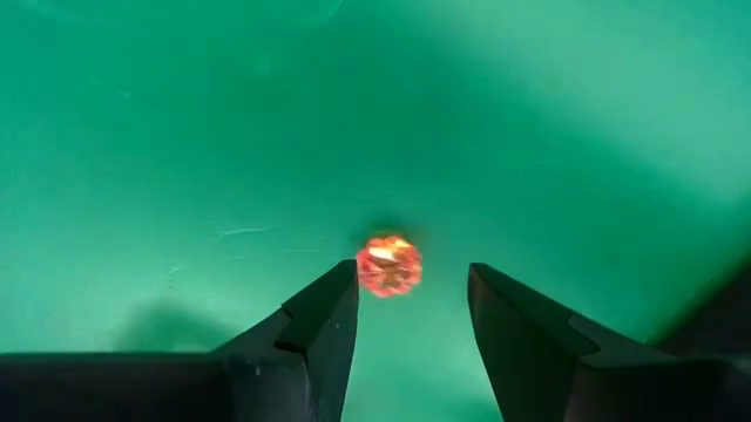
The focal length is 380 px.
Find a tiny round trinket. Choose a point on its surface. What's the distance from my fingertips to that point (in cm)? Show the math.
Where the fingertips would meet: pixel (416, 278), depth: about 10.9 cm
Tiny round trinket: pixel (390, 266), depth: about 14.4 cm
Forward = object depth - fingertip depth = 14.4 - 10.9 = 3.5 cm
Right of the fingertips: about -0.7 cm
Down from the fingertips: about 0.2 cm
Total distance = sqrt(forward^2 + right^2 + down^2) = sqrt(3.5^2 + (-0.7)^2 + 0.2^2) = 3.6 cm
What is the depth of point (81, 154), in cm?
12.0
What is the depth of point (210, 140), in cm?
12.2
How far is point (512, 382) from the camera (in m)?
0.077
